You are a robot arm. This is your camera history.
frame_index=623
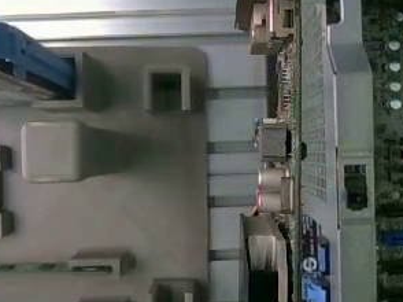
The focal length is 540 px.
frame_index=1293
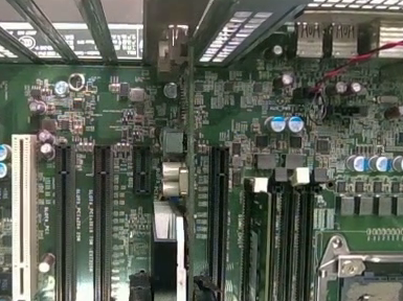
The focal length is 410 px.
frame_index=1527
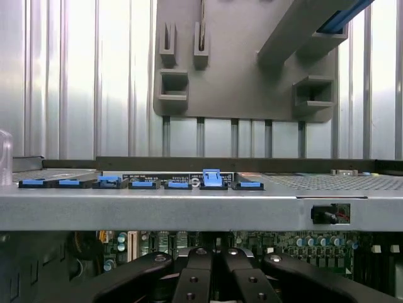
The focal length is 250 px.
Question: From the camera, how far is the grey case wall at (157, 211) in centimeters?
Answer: About 11.7 centimeters.

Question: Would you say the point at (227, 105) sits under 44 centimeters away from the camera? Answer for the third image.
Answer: Yes.

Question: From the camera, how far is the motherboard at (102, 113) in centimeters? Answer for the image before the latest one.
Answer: About 21.7 centimeters.

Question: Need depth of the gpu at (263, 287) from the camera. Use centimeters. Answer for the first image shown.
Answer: About 13.9 centimeters.

